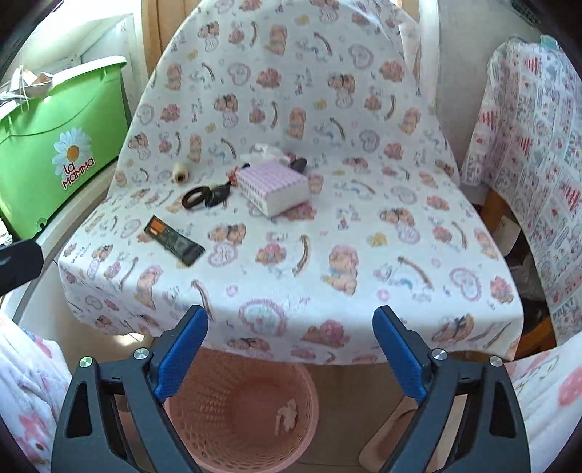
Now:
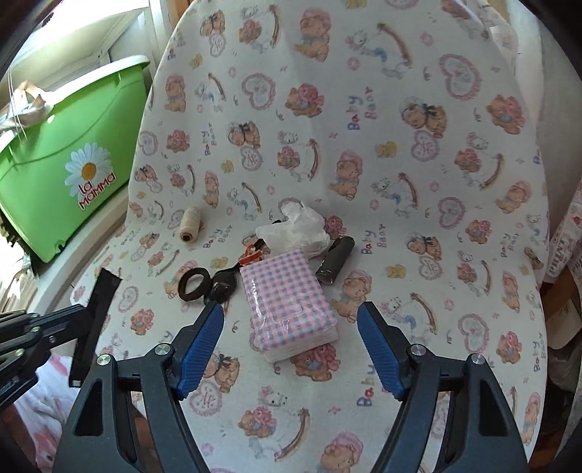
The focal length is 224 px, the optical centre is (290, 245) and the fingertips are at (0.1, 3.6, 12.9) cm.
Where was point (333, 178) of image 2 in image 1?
[287, 126]
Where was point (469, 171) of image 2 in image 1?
[375, 110]
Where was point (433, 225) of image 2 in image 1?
[359, 150]
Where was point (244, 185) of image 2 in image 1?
[222, 140]
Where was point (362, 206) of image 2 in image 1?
[308, 143]
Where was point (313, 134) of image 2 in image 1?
[274, 98]
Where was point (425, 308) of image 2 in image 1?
[364, 185]
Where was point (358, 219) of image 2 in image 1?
[306, 151]
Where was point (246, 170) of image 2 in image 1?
[225, 128]
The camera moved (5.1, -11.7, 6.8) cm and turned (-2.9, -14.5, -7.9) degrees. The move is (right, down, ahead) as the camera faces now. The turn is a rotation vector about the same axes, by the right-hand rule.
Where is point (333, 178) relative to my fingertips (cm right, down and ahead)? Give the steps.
Match in image 1: (287, 126)
Lens distortion: too large to triangulate
Depth by eye ≈ 20.0 cm
Right of the camera ≈ 4.0 cm
Down from the camera ≈ -6.2 cm
Offset = (right, down, depth) − fingertips = (4.0, -6.2, 20.0) − (0.1, 3.6, 12.9) = (3.9, -9.8, 7.1) cm
Between the fingers? no
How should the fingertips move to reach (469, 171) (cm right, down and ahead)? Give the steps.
Match in image 1: (375, 110)
Lens distortion: too large to triangulate
Depth by eye ≈ 13.8 cm
Right of the camera ≈ 15.3 cm
Down from the camera ≈ -6.3 cm
Offset = (right, down, depth) − fingertips = (15.3, -6.3, 13.8) − (0.1, 3.6, 12.9) = (15.2, -9.9, 0.9) cm
Between the fingers? no
